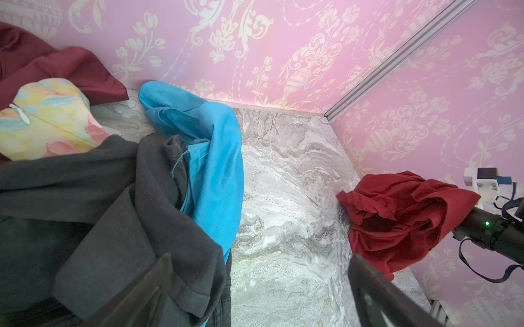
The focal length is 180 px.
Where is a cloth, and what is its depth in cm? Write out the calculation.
Position in the image: (397, 215)
Edge pixels: (352, 252), (430, 179)
Apparent span = √((430 - 352)² + (252 - 179)²) = 107 px
Actual span ≈ 25.7 cm
Depth = focal length · actual span / apparent span = 180 · 25.7 / 107 = 43.2 cm
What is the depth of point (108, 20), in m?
0.293
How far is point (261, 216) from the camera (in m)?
0.408
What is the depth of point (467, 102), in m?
0.534
